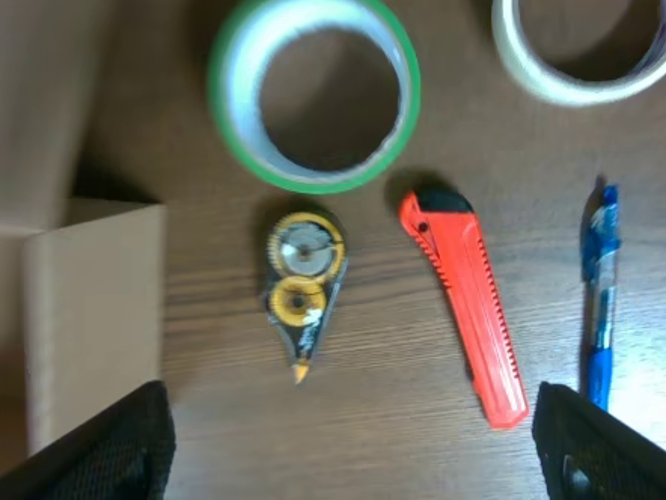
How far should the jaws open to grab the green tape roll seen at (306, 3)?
around 9.2 centimeters

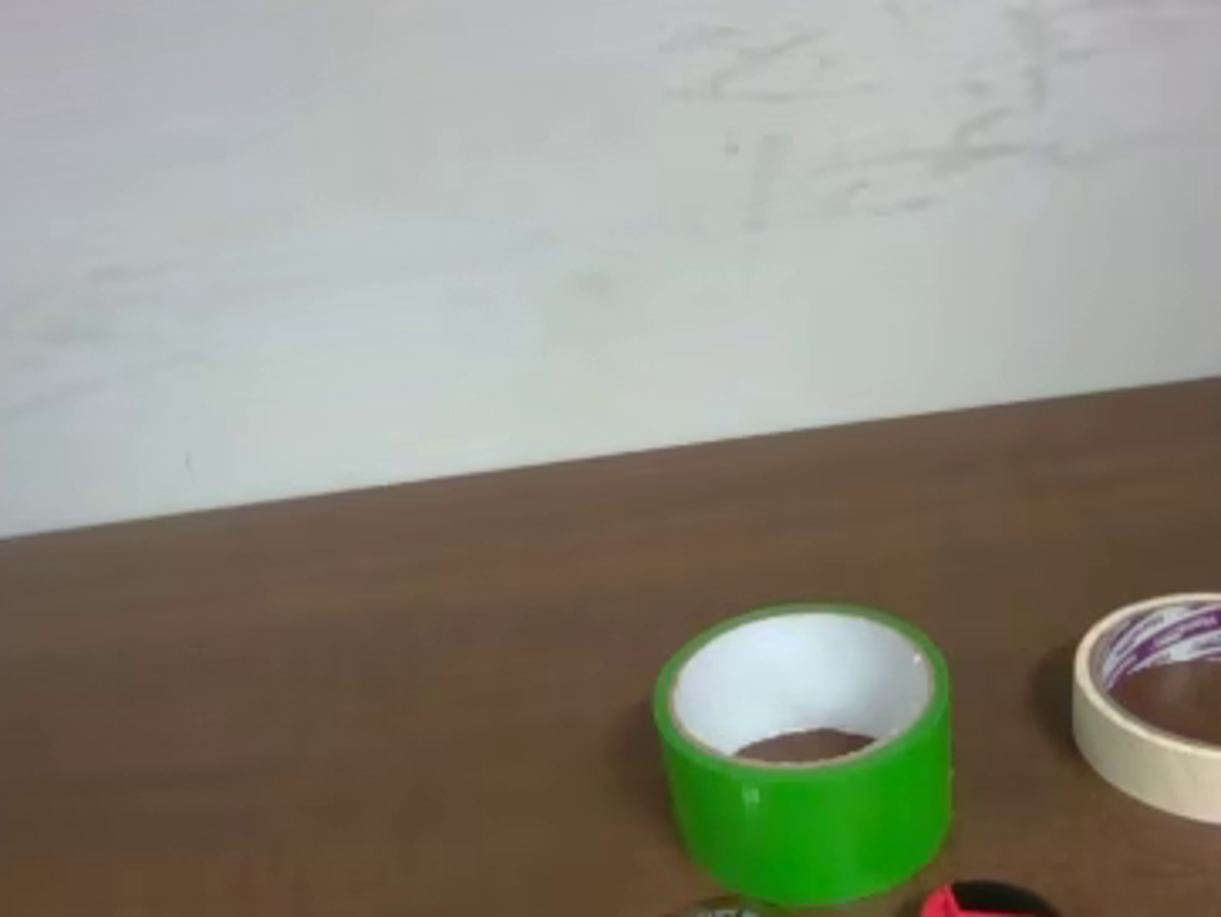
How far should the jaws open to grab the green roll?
around 8.2 centimeters

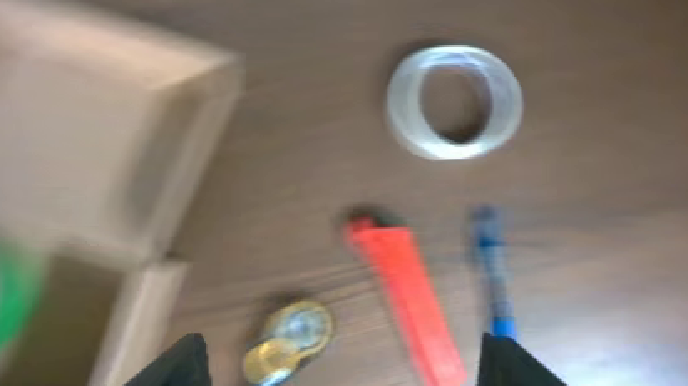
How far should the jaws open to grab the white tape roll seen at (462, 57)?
around 10.8 centimeters

